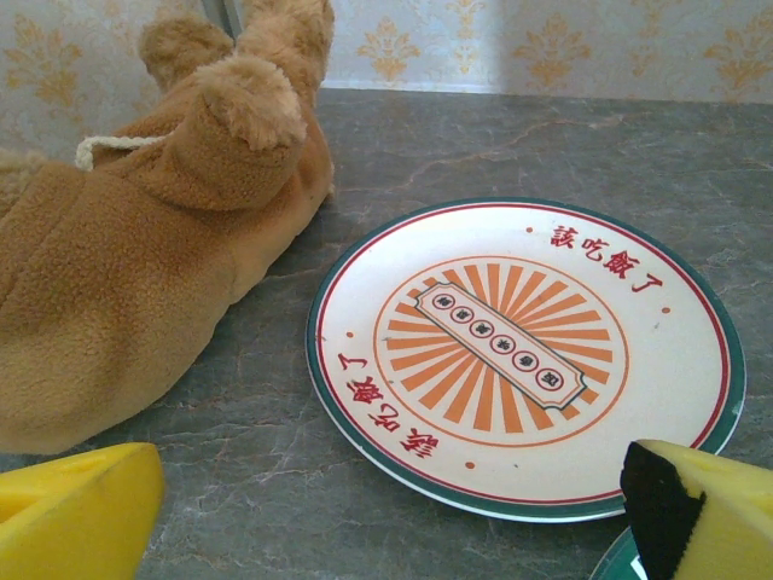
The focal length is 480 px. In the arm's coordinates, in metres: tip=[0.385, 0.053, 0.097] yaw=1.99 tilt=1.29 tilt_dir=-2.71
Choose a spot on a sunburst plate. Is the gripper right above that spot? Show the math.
Sunburst plate: at (526, 351)
Going straight down, the gripper lands: below the picture
Offset right in the picture: about 0.058 m
Offset up in the picture: about 0.093 m
Picture right, in the arm's axes = (cos(yaw), sin(yaw)) = (cos(1.99), sin(1.99)) = (-0.407, 0.913)
Picture up, in the arm's axes = (-sin(yaw), cos(yaw)) = (-0.913, -0.407)
Move = offset right * picture right + offset up * picture up = 0.058 * (-0.407, 0.913) + 0.093 * (-0.913, -0.407) = (-0.109, 0.015) m
Goal = tip + move = (0.385, 0.053) + (-0.109, 0.015) = (0.276, 0.068) m
Distance to move = sqrt((-0.109)^2 + 0.015^2) = 0.110 m
Lined up (within 0.02 m)? 0.110 >= 0.02, so no
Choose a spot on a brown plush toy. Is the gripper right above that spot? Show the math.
Brown plush toy: at (134, 243)
Going straight down, the gripper lands: below the picture
Offset right in the picture: about -0.095 m
Offset up in the picture: about 0.097 m
Picture right, in the arm's axes = (cos(yaw), sin(yaw)) = (cos(1.99), sin(1.99)) = (-0.407, 0.913)
Picture up, in the arm's axes = (-sin(yaw), cos(yaw)) = (-0.913, -0.407)
Move = offset right * picture right + offset up * picture up = -0.095 * (-0.407, 0.913) + 0.097 * (-0.913, -0.407) = (-0.050, -0.126) m
Goal = tip + move = (0.385, 0.053) + (-0.050, -0.126) = (0.335, -0.073) m
Distance to move = sqrt((-0.050)^2 + (-0.126)^2) = 0.136 m
Lined up (within 0.02 m)? 0.136 >= 0.02, so no
